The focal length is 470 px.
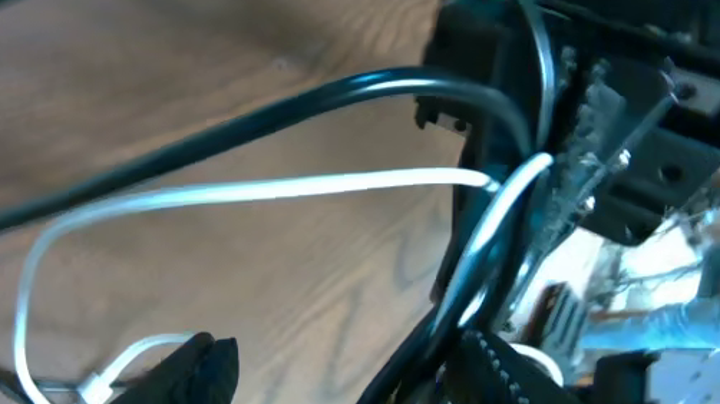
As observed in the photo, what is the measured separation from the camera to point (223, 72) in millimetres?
429

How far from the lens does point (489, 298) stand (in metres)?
0.11

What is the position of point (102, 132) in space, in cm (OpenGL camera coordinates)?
(-19.4, 5.2, -34.4)

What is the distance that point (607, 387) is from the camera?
0.41 m

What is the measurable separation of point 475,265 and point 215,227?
30.8 cm

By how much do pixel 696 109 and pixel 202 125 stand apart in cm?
35.3

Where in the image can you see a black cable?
(244,122)

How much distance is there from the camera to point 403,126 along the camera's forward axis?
0.57m

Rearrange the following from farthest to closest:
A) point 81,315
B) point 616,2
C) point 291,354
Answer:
point 291,354
point 81,315
point 616,2

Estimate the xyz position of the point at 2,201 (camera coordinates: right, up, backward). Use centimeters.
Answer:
(-23.0, 0.0, -29.1)

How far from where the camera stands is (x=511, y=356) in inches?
3.33

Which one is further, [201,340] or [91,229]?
[91,229]

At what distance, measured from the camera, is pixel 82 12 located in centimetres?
36.4

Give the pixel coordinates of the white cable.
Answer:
(257, 192)

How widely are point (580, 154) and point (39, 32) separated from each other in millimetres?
387

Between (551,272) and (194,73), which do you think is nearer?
(194,73)

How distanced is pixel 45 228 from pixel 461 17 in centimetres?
29.7

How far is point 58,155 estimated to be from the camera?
0.32 metres

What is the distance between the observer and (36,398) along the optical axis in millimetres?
271
